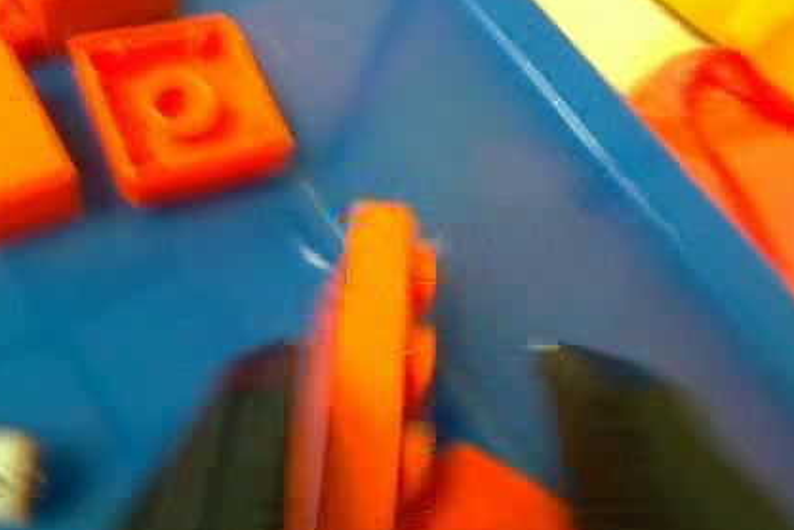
The rounded orange plastic block near (189, 122) is roughly 3.3 centimeters across.
The camera sees the rounded orange plastic block near (189, 122) at a depth of 13.9 centimeters.
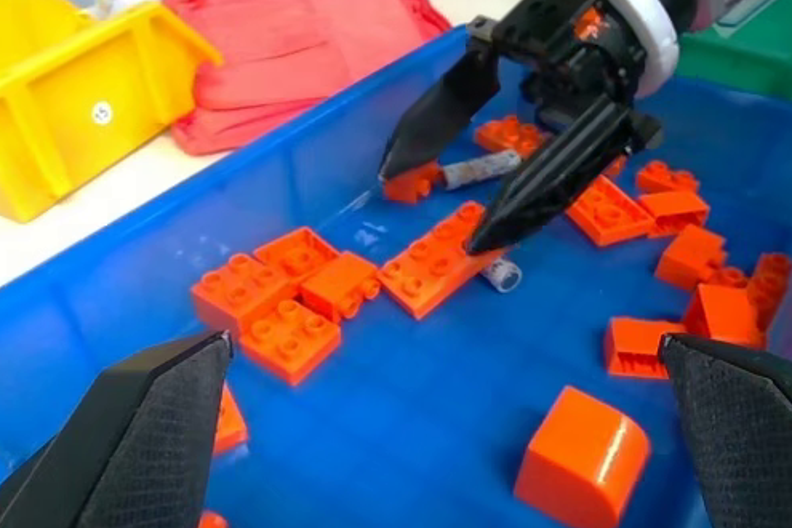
The camera sees the rounded orange plastic block near (586, 458) at a depth of 19.3 centimeters.
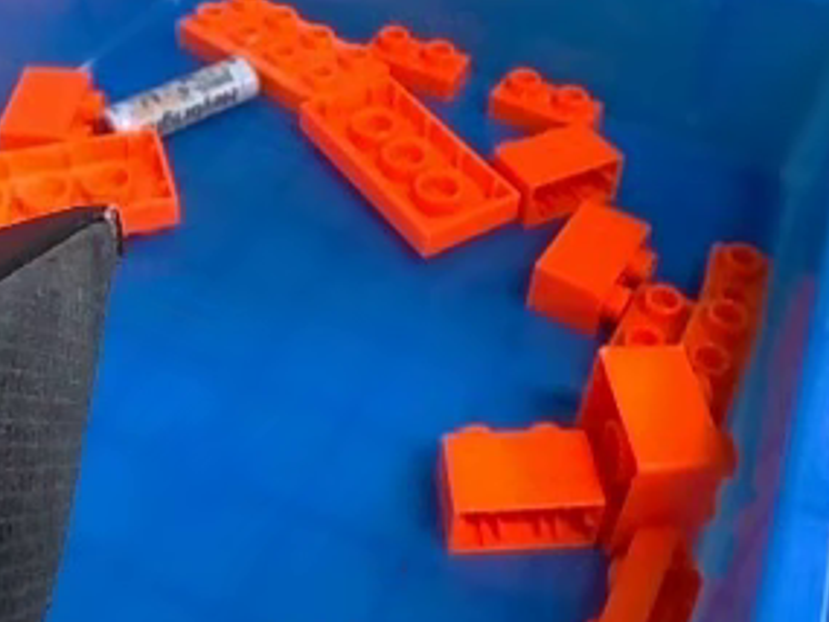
The camera sees the long orange block near (519, 489) at a depth of 22.4 centimeters.
